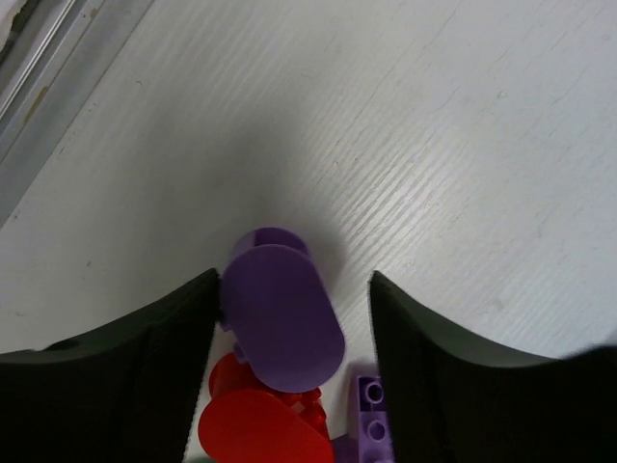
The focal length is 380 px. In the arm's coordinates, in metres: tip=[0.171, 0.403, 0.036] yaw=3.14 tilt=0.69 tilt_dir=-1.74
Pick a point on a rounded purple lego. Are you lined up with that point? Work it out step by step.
Rounded purple lego: at (284, 313)
Going straight down, the gripper lands at: (292, 279)
Offset right in the image ~ -0.004 m
Offset up in the image ~ -0.009 m
Image right, in the arm's axes = (cos(yaw), sin(yaw)) = (cos(3.14), sin(3.14)) = (-1.000, 0.002)
Image up, in the arm's axes = (-sin(yaw), cos(yaw)) = (-0.002, -1.000)
Move = offset right * image right + offset up * image up = -0.004 * (-1.000, 0.002) + (-0.009) * (-0.002, -1.000) = (0.004, 0.009) m
New position = tip + move = (0.171, 0.403) + (0.004, 0.009) = (0.175, 0.412) m
Distance to move = sqrt(0.004**2 + 0.009**2) = 0.010 m
Lined up (within 0.02 m)? 0.010 < 0.02, so yes
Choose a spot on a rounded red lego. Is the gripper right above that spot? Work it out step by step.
Rounded red lego: at (265, 428)
Going straight down, the gripper lands at: (292, 279)
Offset right in the image ~ -0.013 m
Offset up in the image ~ -0.060 m
Image right, in the arm's axes = (cos(yaw), sin(yaw)) = (cos(3.14), sin(3.14)) = (-1.000, 0.002)
Image up, in the arm's axes = (-sin(yaw), cos(yaw)) = (-0.002, -1.000)
Move = offset right * image right + offset up * image up = -0.013 * (-1.000, 0.002) + (-0.060) * (-0.002, -1.000) = (0.013, 0.060) m
New position = tip + move = (0.171, 0.403) + (0.013, 0.060) = (0.184, 0.463) m
Distance to move = sqrt(0.013**2 + 0.060**2) = 0.061 m
Lined up (within 0.02 m)? 0.061 >= 0.02, so no
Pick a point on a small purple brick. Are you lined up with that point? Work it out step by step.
Small purple brick: at (375, 420)
Going straight down, the gripper lands at: (292, 279)
Offset right in the image ~ 0.037 m
Offset up in the image ~ -0.068 m
Image right, in the arm's axes = (cos(yaw), sin(yaw)) = (cos(3.14), sin(3.14)) = (-1.000, 0.002)
Image up, in the arm's axes = (-sin(yaw), cos(yaw)) = (-0.002, -1.000)
Move = offset right * image right + offset up * image up = 0.037 * (-1.000, 0.002) + (-0.068) * (-0.002, -1.000) = (-0.037, 0.068) m
New position = tip + move = (0.171, 0.403) + (-0.037, 0.068) = (0.134, 0.471) m
Distance to move = sqrt((-0.037)**2 + 0.068**2) = 0.077 m
Lined up (within 0.02 m)? 0.077 >= 0.02, so no
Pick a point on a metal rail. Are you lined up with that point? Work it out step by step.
Metal rail: at (48, 72)
Going straight down, the gripper lands at: (292, 279)
Offset right in the image ~ -0.092 m
Offset up in the image ~ 0.080 m
Image right, in the arm's axes = (cos(yaw), sin(yaw)) = (cos(3.14), sin(3.14)) = (-1.000, 0.002)
Image up, in the arm's axes = (-sin(yaw), cos(yaw)) = (-0.002, -1.000)
Move = offset right * image right + offset up * image up = -0.092 * (-1.000, 0.002) + 0.080 * (-0.002, -1.000) = (0.092, -0.080) m
New position = tip + move = (0.171, 0.403) + (0.092, -0.080) = (0.263, 0.323) m
Distance to move = sqrt(0.092**2 + (-0.080)**2) = 0.122 m
Lined up (within 0.02 m)? 0.122 >= 0.02, so no
